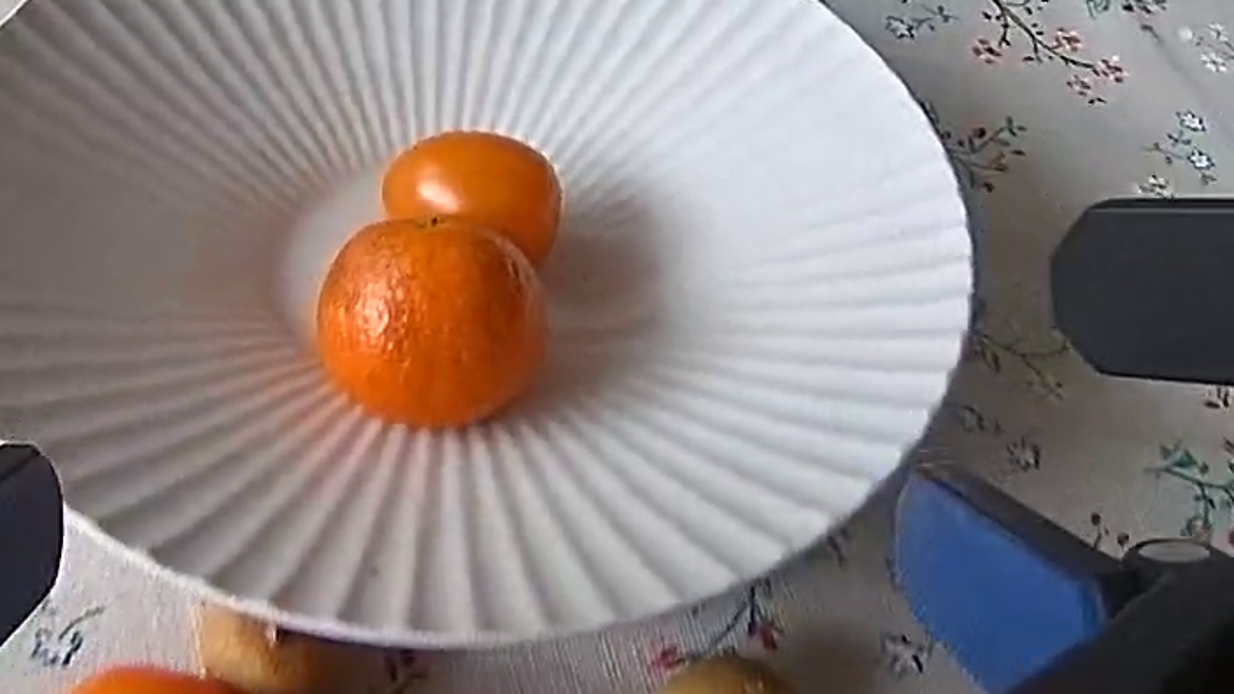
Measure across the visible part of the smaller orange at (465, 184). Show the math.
Actual size: about 3.7 cm
Opposite edges: (391, 160), (561, 216)
Apparent size = sqrt((561 - 391)^2 + (216 - 160)^2) = 179 px
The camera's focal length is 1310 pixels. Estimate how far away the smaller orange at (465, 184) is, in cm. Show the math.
Distance from the camera = focal length * actual size / apparent size = 1310 * 3.7 / 179 = 27.1 cm
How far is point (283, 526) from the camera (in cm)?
20.3
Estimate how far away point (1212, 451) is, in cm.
26.4
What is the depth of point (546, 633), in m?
0.180
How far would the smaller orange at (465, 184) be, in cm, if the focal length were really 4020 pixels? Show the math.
Distance from the camera = focal length * actual size / apparent size = 4020 * 3.7 / 179 = 83.1 cm
